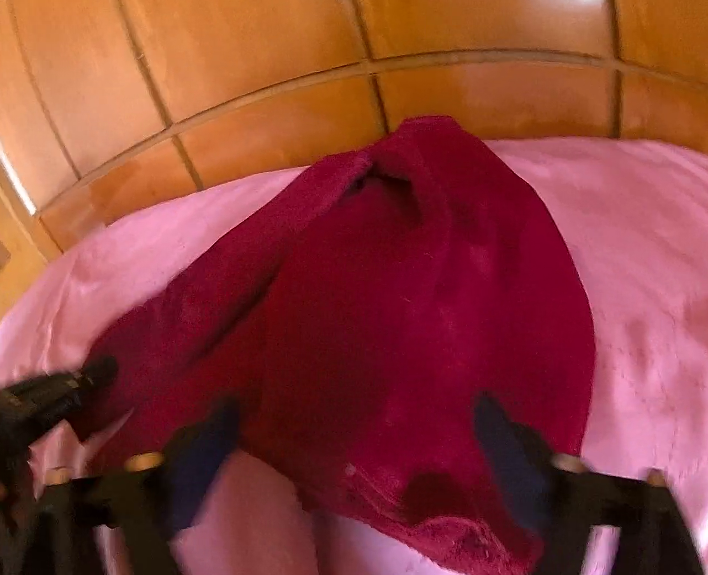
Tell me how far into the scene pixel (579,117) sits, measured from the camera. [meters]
0.385 meters
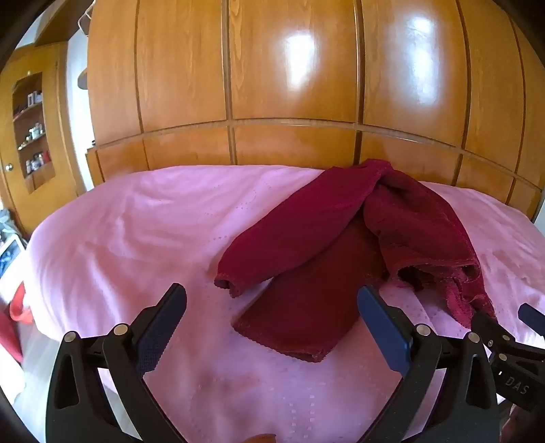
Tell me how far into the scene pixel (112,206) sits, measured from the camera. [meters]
0.426 meters
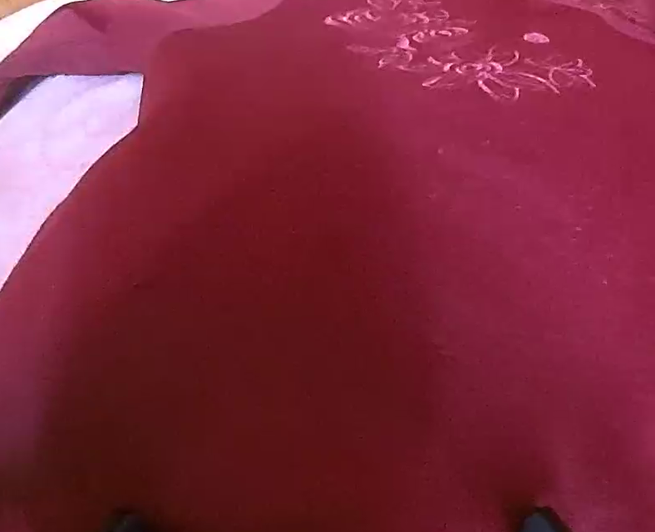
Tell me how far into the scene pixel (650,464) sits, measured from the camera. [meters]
0.091 meters
